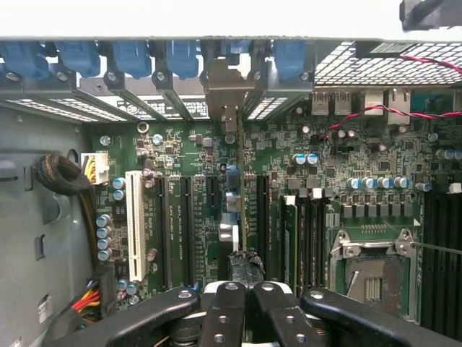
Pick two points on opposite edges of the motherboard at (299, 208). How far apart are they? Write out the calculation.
Real span ≈ 27.3 cm
Endpoints: (97, 200), (423, 213)
Apparent span = √((423 - 97)² + (213 - 200)²) = 326 px
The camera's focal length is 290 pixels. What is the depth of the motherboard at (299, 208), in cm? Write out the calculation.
Distance = focal length · real span / apparent span = 290 · 27.3 / 326 = 24.3 cm
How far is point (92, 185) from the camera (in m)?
0.22
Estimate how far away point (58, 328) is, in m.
0.17
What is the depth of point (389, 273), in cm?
24.2
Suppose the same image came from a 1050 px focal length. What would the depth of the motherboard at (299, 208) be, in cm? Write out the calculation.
Distance = focal length · real span / apparent span = 1050 · 27.3 / 326 = 87.9 cm
